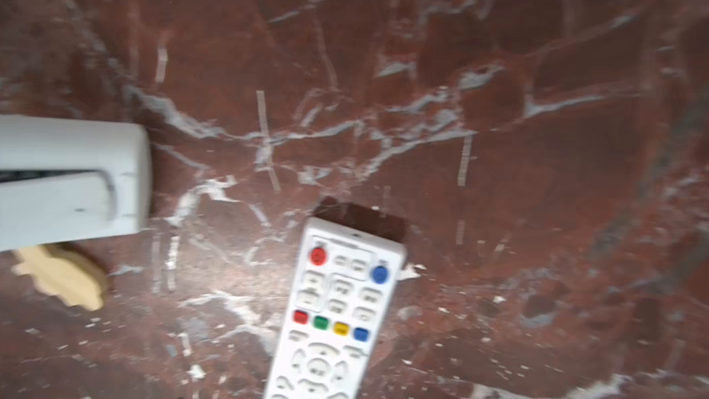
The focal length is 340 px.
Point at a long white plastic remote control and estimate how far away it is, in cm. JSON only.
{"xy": [348, 264], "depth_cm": 16.0}
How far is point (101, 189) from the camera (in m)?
0.140
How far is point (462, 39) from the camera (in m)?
0.140
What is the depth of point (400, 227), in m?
0.170
